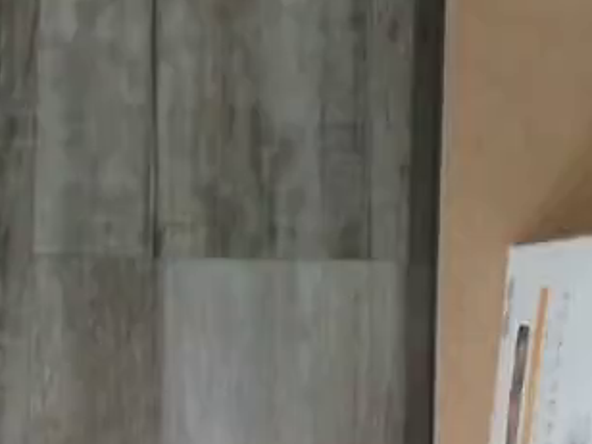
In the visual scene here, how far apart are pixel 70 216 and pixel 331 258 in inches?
4.16

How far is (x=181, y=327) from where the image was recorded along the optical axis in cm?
45.7

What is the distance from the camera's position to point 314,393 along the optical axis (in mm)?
457

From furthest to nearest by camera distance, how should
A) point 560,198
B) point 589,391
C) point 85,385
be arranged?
point 85,385 > point 560,198 > point 589,391

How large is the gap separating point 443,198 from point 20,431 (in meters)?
0.192

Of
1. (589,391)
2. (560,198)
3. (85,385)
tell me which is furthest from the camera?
(85,385)

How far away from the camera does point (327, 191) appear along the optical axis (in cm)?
46.2

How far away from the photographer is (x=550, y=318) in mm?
316

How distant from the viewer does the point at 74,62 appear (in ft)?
1.515

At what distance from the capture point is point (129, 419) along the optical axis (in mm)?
454

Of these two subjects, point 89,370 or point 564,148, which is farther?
point 89,370

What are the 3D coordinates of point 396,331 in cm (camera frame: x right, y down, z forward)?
(3.9, 4.3, 45.9)

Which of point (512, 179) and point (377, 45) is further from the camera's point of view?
point (377, 45)

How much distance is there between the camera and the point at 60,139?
0.460 m

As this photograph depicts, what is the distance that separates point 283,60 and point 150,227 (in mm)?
86

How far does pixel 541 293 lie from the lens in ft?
1.086

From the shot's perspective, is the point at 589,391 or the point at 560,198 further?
the point at 560,198

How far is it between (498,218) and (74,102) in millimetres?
178

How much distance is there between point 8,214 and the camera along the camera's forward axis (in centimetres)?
45.7

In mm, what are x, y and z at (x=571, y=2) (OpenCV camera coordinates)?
(91, -72, 391)

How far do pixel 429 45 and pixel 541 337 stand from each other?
6.88 inches

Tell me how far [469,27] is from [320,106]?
0.291ft

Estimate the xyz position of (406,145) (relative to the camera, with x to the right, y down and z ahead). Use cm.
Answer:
(4.4, -3.0, 46.3)
